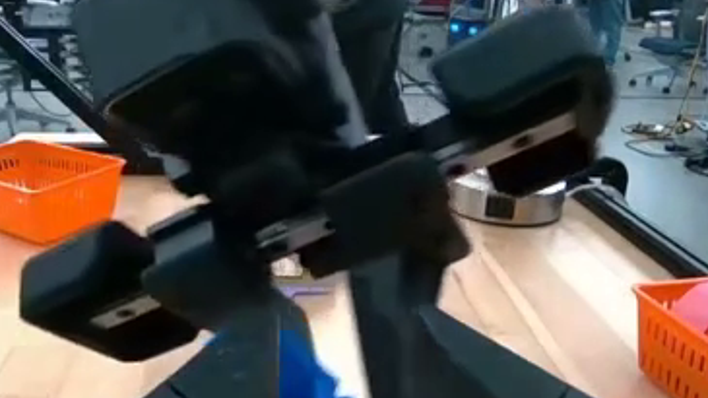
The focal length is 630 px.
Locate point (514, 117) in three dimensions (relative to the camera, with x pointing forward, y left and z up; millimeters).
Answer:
(170, -41, 21)

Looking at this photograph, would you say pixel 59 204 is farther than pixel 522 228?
No

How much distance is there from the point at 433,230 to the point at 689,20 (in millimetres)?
4828

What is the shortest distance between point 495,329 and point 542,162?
0.969 feet

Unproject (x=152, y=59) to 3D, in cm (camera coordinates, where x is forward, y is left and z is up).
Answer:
(13.8, 4.5, 3.1)

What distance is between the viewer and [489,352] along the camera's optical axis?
0.086 meters

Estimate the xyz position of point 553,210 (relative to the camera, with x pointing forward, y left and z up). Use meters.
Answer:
(0.667, -0.202, -0.013)

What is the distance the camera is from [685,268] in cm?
56.2

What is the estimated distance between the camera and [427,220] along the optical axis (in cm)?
17.0

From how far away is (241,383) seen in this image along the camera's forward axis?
74 millimetres

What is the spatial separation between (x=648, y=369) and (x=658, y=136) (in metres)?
4.206

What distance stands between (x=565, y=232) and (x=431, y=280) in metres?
0.504

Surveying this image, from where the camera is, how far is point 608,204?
2.253ft

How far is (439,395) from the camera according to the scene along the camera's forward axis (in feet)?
0.295

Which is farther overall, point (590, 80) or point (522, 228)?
point (522, 228)

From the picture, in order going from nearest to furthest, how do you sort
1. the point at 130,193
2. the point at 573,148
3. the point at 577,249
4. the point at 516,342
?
the point at 573,148 < the point at 516,342 < the point at 577,249 < the point at 130,193

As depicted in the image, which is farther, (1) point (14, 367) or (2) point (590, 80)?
(1) point (14, 367)

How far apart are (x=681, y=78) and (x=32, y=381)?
16.894 feet

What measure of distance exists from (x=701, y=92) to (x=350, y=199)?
4976mm

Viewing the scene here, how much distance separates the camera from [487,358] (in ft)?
0.274

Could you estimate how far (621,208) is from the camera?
0.680 m

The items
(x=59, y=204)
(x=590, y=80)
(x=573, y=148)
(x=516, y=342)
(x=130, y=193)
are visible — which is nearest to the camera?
(x=590, y=80)

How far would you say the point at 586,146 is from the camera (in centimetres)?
19.4
